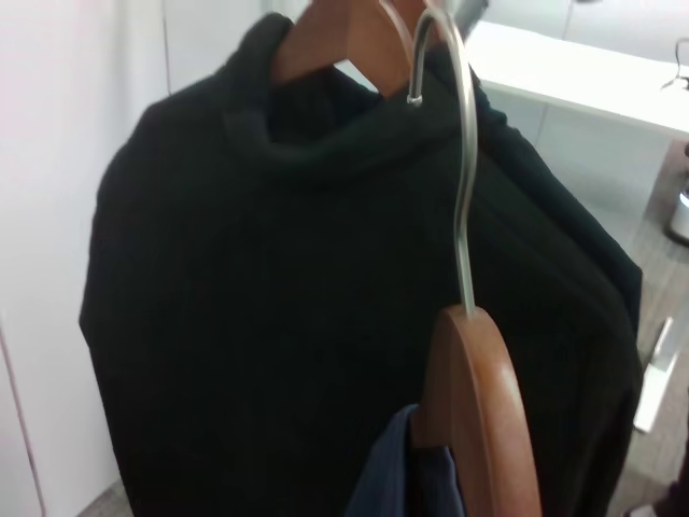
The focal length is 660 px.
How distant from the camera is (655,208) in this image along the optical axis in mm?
2425

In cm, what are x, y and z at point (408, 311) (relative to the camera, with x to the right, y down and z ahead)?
(4.2, 2.9, 42.7)

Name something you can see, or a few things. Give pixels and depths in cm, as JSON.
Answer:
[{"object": "long black coat", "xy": [280, 302], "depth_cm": 48.0}]

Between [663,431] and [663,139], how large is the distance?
79.7 centimetres

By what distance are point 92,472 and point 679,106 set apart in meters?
1.604

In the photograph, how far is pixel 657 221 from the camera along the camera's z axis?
236.5 centimetres

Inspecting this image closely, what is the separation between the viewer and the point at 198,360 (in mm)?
553

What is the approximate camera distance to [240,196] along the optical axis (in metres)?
0.473

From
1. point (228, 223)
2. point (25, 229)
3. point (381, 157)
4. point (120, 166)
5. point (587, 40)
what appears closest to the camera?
point (381, 157)

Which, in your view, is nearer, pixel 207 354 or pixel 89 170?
pixel 207 354

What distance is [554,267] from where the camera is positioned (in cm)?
39.5

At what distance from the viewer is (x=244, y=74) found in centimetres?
46.6

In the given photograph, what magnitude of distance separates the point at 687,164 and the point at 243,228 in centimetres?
258.1

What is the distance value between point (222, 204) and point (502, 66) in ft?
4.891

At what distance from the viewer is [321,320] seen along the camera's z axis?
46.4 centimetres

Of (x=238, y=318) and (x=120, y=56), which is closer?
(x=238, y=318)

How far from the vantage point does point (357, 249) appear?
1.428ft

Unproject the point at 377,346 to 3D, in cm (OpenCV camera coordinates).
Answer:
(2.3, 5.4, 44.4)
